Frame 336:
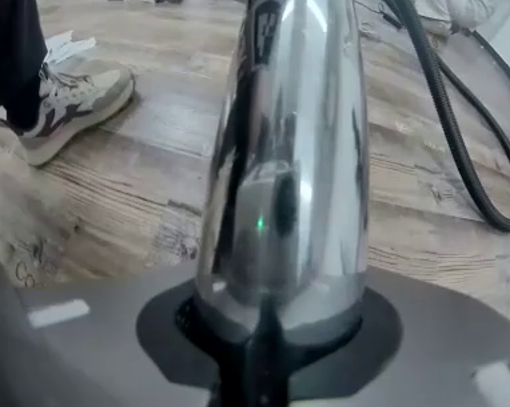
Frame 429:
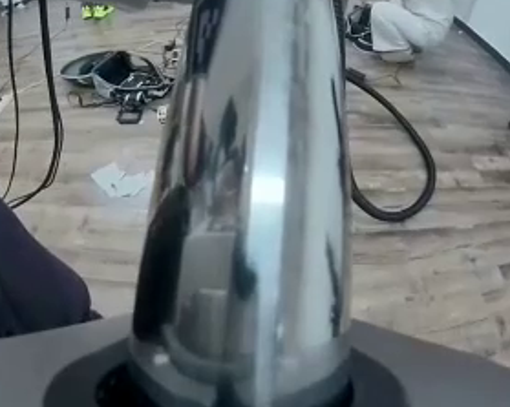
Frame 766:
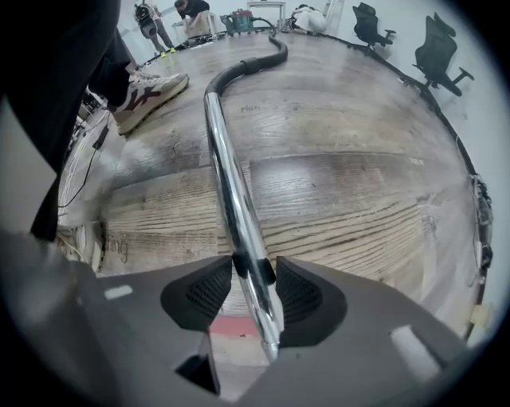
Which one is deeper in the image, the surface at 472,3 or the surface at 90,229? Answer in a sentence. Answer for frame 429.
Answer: The surface at 472,3 is deeper.
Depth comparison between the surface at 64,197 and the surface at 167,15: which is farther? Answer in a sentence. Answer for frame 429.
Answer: The surface at 167,15 sits farther back.
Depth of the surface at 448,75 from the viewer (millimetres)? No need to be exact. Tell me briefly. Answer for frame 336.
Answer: 511 mm from the camera.
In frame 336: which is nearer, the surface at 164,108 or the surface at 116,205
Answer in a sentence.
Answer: The surface at 116,205 is closer to the camera.
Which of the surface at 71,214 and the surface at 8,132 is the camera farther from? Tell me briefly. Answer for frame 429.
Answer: Probably the surface at 8,132.
